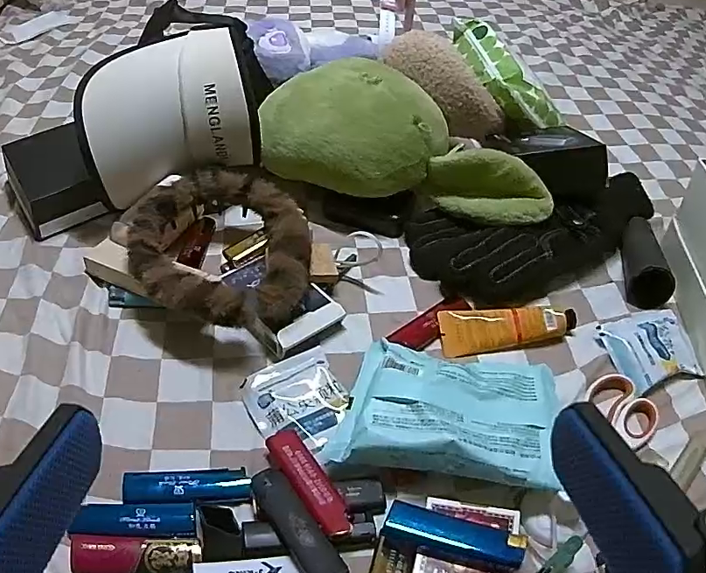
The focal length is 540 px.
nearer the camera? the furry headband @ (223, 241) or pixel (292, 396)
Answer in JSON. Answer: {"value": "pixel (292, 396)"}
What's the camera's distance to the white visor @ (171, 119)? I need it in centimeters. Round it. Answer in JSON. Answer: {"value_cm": 44}
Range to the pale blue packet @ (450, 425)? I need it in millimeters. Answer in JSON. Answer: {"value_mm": 313}
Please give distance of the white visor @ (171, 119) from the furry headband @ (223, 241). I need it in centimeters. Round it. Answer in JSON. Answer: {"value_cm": 12}
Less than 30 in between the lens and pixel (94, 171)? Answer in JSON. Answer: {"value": true}
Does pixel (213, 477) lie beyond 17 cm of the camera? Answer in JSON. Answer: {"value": true}
